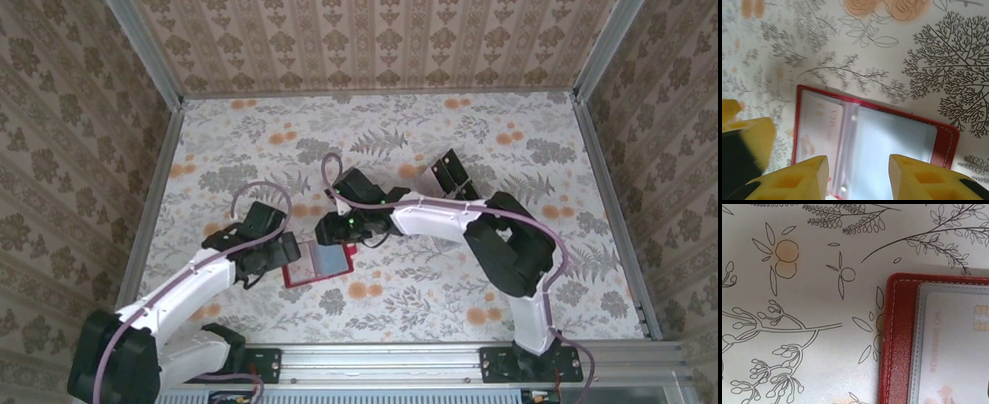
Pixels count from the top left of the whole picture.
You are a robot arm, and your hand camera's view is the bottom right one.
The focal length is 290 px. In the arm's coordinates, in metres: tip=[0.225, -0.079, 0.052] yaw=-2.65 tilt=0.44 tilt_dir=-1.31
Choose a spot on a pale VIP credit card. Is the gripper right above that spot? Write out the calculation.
Pale VIP credit card: pixel (975, 384)
Spot straight below the gripper: (837, 342)
Offset right in the picture ≈ 0.063 m
Offset up in the picture ≈ -0.020 m
Picture right, in the arm's axes = (cos(yaw), sin(yaw)) = (cos(-2.65), sin(-2.65)) = (-0.882, -0.472)
Picture up, in the arm's axes = (-sin(yaw), cos(yaw)) = (0.472, -0.882)
Move = offset right × picture right + offset up × picture up = 0.063 × (-0.882, -0.472) + (-0.020) × (0.472, -0.882) = (-0.065, -0.012) m
New position = tip + move = (0.225, -0.079) + (-0.065, -0.012) = (0.160, -0.091) m
Length of the move = √((-0.065)² + (-0.012)²) = 0.066 m
Lined up (within 0.02 m)? 0.066 ≥ 0.02, so no
